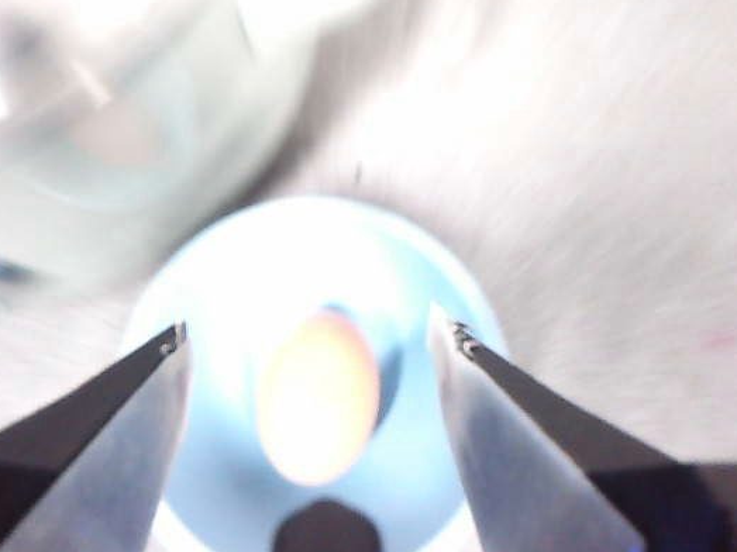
Could you work out the distance between the egg located at (320, 397) and the plate located at (207, 287)?
a: 5.4 centimetres
b: 2.5 centimetres
c: 24.0 centimetres
d: 11.3 centimetres
Answer:
a
What's the camera depth reading for the egg?
a: 88.7 centimetres
b: 21.2 centimetres
c: 43.4 centimetres
Answer:
b
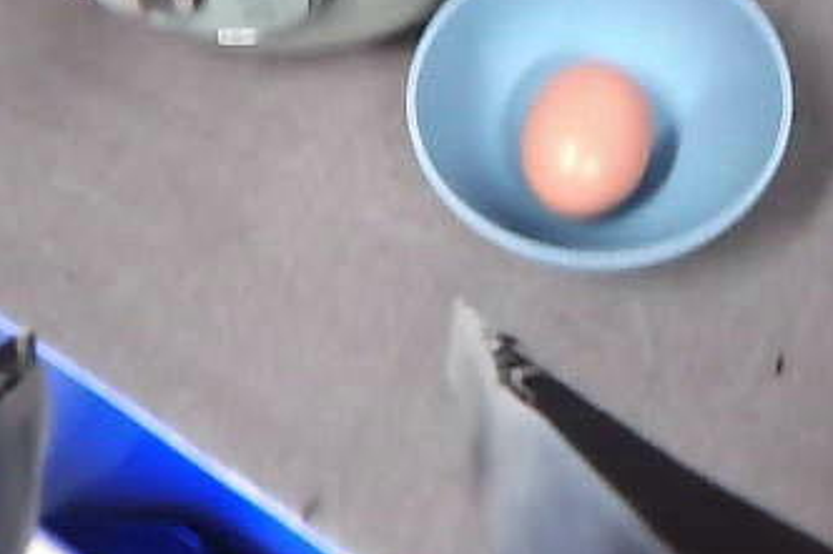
Could you work out the distance between the plate located at (701, 18) and the egg located at (590, 134)?
a: 1.0 centimetres
b: 3.2 centimetres
c: 5.6 centimetres
d: 1.8 centimetres
Answer:
c
What's the camera depth reading for the plate?
a: 20.8 centimetres
b: 38.9 centimetres
Answer:
b
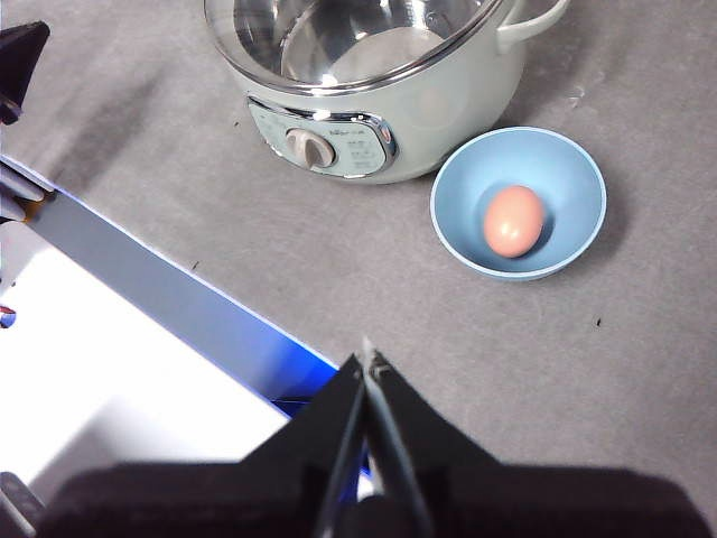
Could you work out the distance between the egg located at (513, 221) and the plate located at (570, 181)?
a: 5.6 centimetres
b: 24.4 centimetres
c: 2.7 centimetres
d: 11.6 centimetres
Answer:
a
What's the camera depth reading for the plate?
a: 11.1 centimetres
b: 38.3 centimetres
c: 20.6 centimetres
d: 5.9 centimetres
Answer:
b
